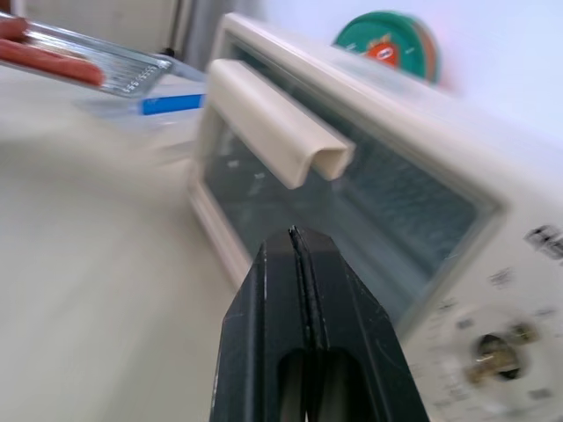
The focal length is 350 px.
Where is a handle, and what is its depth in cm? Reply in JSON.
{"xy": [288, 138], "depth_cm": 17.3}
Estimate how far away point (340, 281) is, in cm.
6.8
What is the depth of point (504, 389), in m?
0.13
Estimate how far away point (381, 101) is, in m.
0.17
